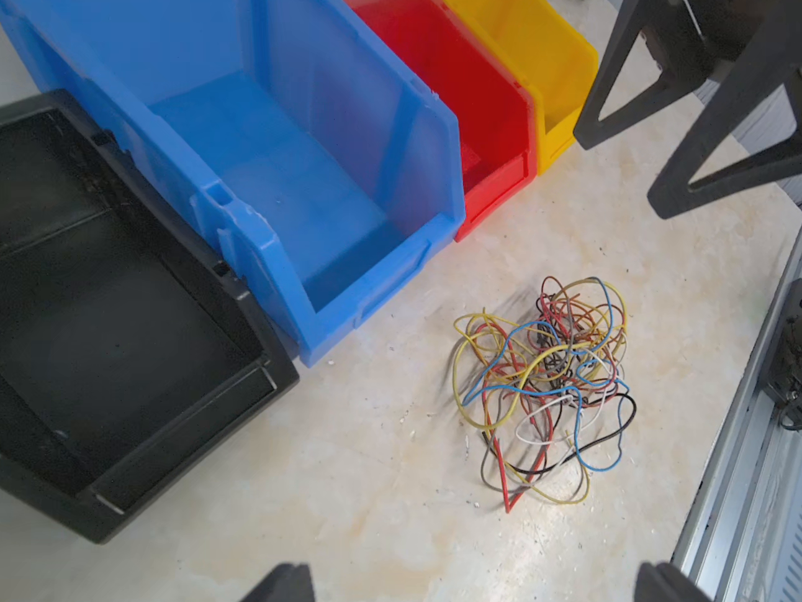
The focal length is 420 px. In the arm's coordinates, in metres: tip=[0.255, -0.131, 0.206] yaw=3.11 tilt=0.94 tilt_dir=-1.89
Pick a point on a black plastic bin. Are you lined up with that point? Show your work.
Black plastic bin: pixel (61, 324)
Where the gripper would land if it went straight down: (355, 549)
Offset right in the picture ≈ -0.180 m
Offset up in the picture ≈ 0.113 m
Picture right, in the arm's axes = (cos(yaw), sin(yaw)) = (cos(3.11), sin(3.11)) = (-1.000, 0.032)
Picture up, in the arm's axes = (-sin(yaw), cos(yaw)) = (-0.032, -1.000)
Move = offset right × picture right + offset up × picture up = -0.180 × (-1.000, 0.032) + 0.113 × (-0.032, -1.000) = (0.176, -0.119) m
Target = tip + move = (0.255, -0.131) + (0.176, -0.119) = (0.431, -0.250) m
Distance to move = √(0.176² + (-0.119)²) = 0.212 m
Lined up (within 0.02 m)? 0.212 ≥ 0.02, so no
